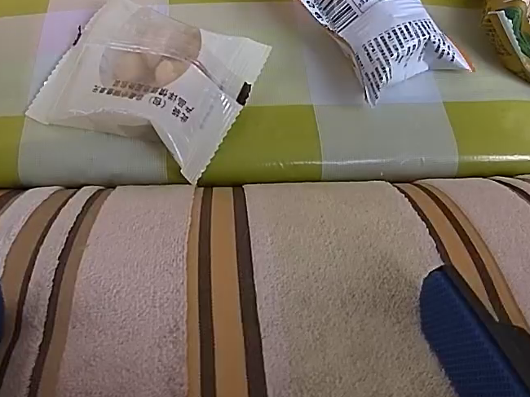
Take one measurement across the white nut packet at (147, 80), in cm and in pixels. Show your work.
Actual size: about 4.7 cm
Opposite edges: (126, 136), (172, 20)
Size in pixels = sqrt((172 - 126)^2 + (136 - 20)^2) = 125 px
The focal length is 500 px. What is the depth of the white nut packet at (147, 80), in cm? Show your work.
Depth = focal length * actual size / size in pixels = 500 * 4.7 / 125 = 18.8 cm
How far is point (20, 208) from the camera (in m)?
0.154
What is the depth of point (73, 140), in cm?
18.3
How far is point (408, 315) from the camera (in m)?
0.104
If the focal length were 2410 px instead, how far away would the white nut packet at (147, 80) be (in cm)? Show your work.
Depth = focal length * actual size / size in pixels = 2410 * 4.7 / 125 = 90.6 cm
